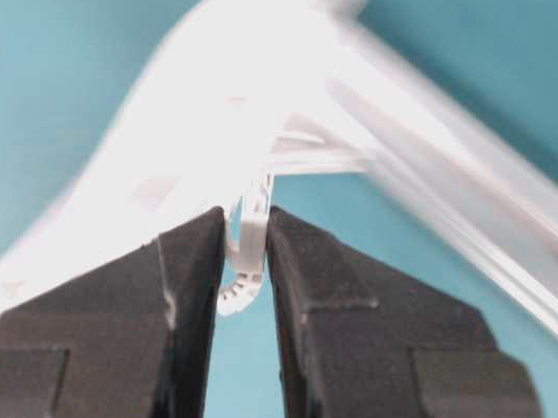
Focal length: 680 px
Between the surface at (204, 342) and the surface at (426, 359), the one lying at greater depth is the surface at (204, 342).
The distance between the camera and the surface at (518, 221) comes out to 0.221m.
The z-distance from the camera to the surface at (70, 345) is 0.080m.
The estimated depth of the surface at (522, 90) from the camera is 0.219m.
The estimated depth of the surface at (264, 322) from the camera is 0.237m.
